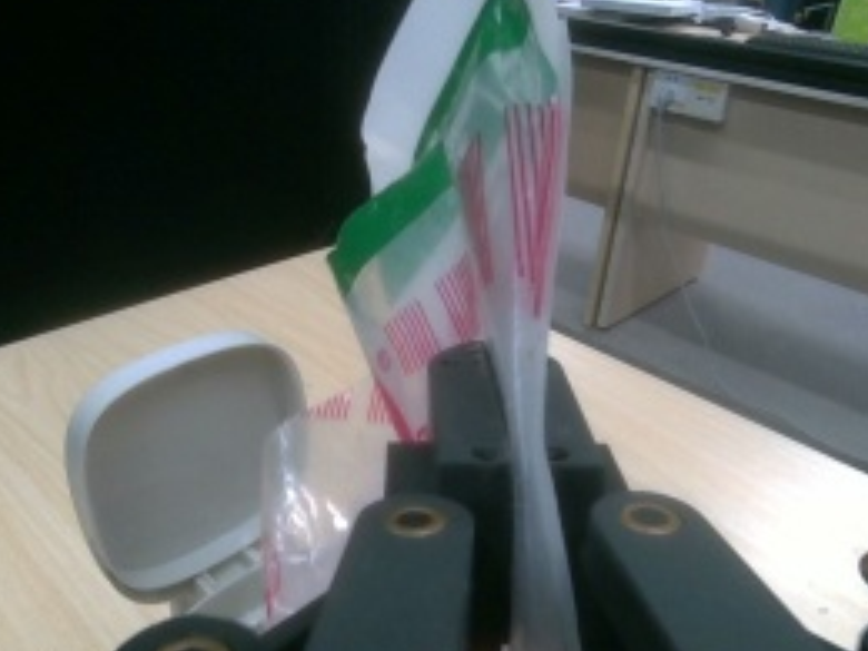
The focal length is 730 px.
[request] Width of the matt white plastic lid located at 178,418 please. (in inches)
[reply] ~3.0 inches
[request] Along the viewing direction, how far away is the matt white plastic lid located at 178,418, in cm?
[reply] ~21.2 centimeters
